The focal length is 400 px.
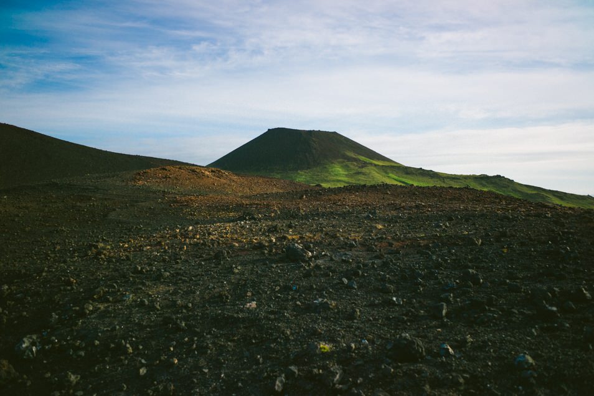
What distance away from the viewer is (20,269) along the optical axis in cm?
867

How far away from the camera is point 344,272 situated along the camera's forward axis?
7.59 metres

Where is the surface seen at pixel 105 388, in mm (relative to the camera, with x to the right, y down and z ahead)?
(-2254, 2243, 4695)

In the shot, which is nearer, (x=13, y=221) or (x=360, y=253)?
(x=360, y=253)

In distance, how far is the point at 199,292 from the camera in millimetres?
7008

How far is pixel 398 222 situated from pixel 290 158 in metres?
55.7

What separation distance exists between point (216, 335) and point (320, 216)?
10035mm

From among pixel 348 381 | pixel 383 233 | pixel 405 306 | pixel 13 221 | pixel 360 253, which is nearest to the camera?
pixel 348 381

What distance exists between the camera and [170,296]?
690 centimetres

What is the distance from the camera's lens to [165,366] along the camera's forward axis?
4.94 m

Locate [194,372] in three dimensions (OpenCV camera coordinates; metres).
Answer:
(-1.22, 2.07, 4.74)

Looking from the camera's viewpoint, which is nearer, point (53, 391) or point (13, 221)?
point (53, 391)

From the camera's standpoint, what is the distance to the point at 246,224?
13.7m

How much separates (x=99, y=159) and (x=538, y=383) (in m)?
46.6

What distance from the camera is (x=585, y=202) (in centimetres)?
4791

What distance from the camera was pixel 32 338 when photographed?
5.72 metres

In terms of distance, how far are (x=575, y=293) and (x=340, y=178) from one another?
48.9m

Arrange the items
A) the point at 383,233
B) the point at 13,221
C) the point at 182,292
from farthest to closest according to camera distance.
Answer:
the point at 13,221, the point at 383,233, the point at 182,292

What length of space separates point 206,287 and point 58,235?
7991 mm

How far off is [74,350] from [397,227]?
9.24 metres

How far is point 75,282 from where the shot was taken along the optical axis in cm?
761

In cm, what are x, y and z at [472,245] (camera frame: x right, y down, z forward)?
(401, 108, 913)
